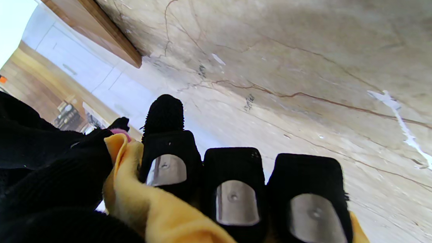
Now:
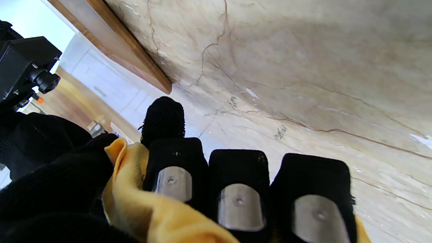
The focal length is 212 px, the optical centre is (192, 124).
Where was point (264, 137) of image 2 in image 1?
[234, 110]
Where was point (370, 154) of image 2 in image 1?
[331, 118]
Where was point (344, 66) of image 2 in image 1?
[303, 14]
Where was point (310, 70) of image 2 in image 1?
[270, 23]
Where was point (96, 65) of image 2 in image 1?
[63, 41]
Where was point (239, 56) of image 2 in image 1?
[201, 13]
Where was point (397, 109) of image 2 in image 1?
[355, 62]
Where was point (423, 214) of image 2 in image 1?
[378, 176]
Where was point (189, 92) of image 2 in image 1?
[159, 65]
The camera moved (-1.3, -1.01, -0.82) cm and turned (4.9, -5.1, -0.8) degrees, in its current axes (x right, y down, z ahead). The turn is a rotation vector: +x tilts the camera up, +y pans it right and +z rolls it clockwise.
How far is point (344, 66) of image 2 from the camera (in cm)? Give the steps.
In image 1: (303, 14)
Lens distortion: small
Without the rotation = (303, 14) rotated by (-4.9, 5.1, 0.8) degrees = (325, 33)
Disparity in y = 33 - 66 = -33 px
Pixels from centre = 33 - 124 = -91 px
Depth = (focal length × move down - pixels from centre × move ahead) / disparity = (212 × (-1.01) - (-91) × (-0.82)) / (-33) = (-214.12 - 74.62) / (-33) = -288.74 / (-33) = 8.7 cm
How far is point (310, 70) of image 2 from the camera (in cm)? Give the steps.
In image 1: (270, 23)
Lens distortion: small
Without the rotation = (270, 23) rotated by (-4.9, 5.1, 0.8) degrees = (290, 42)
Disparity in y = 42 - 70 = -28 px
Pixels from centre = 42 - 124 = -82 px
Depth = (focal length × move down - pixels from centre × move ahead) / disparity = (212 × (-1.01) - (-82) × (-0.82)) / (-28) = (-214.12 - 67.24) / (-28) = -281.36 / (-28) = 10.0 cm
